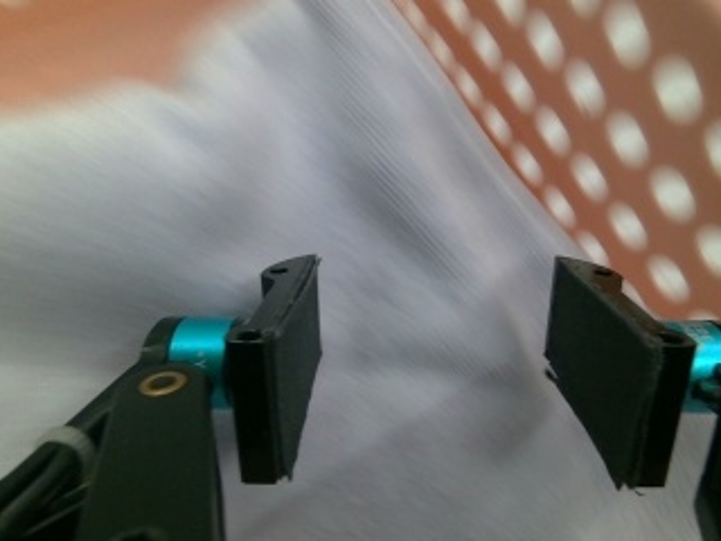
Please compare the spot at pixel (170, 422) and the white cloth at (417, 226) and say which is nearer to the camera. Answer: It looks like the spot at pixel (170, 422) is nearer.
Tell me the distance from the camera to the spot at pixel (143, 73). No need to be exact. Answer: 167mm from the camera.
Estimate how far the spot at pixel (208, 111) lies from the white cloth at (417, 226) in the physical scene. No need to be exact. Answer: ~79mm
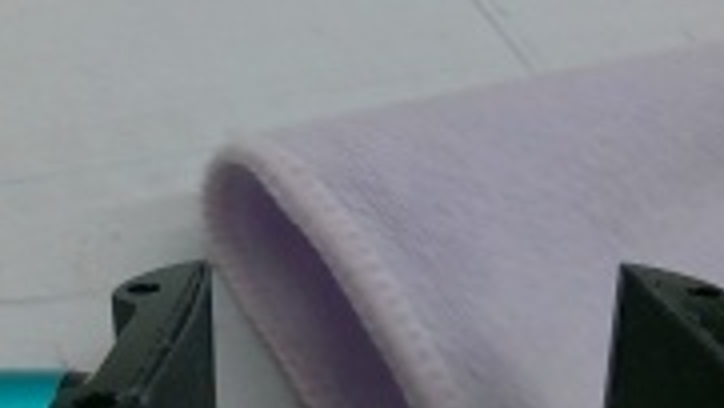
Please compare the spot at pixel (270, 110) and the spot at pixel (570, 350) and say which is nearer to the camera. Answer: It looks like the spot at pixel (570, 350) is nearer.
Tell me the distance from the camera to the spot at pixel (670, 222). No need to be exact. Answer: 173mm from the camera.
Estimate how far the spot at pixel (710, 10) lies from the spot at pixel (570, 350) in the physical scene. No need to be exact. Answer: ~157mm
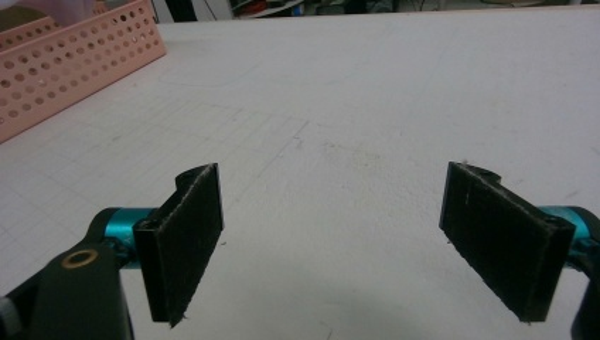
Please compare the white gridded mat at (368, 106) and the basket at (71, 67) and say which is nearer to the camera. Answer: It looks like the white gridded mat is nearer.
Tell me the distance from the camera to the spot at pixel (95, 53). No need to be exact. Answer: 410mm from the camera.
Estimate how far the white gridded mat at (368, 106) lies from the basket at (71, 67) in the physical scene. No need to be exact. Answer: ~384mm
